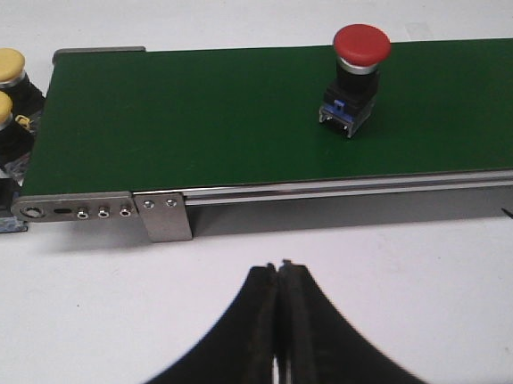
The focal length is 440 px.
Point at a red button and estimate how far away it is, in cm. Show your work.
Location: (360, 44)
Edges: (334, 45), (390, 45)
Size in the image = 390 - 334 = 56 px
Physical size ≈ 3.7 cm
Distance from the camera = focal length * physical size / size in the image = 440 * 3.7 / 56 = 29.1 cm
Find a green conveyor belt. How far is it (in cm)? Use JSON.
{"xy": [136, 120], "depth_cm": 34.3}
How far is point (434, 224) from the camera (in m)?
0.382
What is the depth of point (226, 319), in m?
0.089
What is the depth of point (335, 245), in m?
0.368
